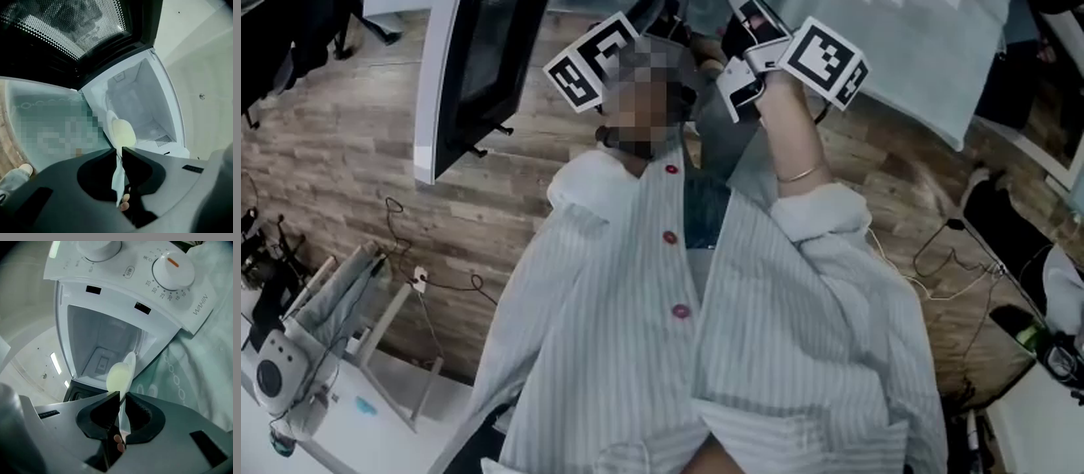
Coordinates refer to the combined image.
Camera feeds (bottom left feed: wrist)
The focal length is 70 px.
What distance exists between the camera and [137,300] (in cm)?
8.1

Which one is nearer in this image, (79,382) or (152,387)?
(152,387)

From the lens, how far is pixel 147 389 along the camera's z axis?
163 millimetres

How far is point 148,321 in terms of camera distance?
0.10 meters

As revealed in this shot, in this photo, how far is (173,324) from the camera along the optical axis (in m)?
0.09

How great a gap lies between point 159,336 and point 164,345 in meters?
0.03

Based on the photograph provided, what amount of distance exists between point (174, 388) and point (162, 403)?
61 millimetres

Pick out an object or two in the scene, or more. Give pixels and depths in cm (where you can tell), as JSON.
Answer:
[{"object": "plate", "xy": [119, 373], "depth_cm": 14.6}, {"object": "pale green patterned cloth", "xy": [198, 363]}, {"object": "open microwave", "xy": [102, 346], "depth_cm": 47.0}]

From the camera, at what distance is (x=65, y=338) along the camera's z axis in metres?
0.15

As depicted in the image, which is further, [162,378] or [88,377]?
[88,377]

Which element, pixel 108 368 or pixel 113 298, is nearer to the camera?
pixel 113 298

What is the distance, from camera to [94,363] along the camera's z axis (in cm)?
39.1

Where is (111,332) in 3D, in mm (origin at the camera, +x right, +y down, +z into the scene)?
(-33, -150, 397)

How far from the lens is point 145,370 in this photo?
198 mm

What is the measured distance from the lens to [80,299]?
8.7cm

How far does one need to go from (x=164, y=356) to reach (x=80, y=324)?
23.3 cm

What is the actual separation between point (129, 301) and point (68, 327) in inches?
5.14

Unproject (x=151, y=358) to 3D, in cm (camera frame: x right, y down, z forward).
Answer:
(8.4, 0.2, 15.2)
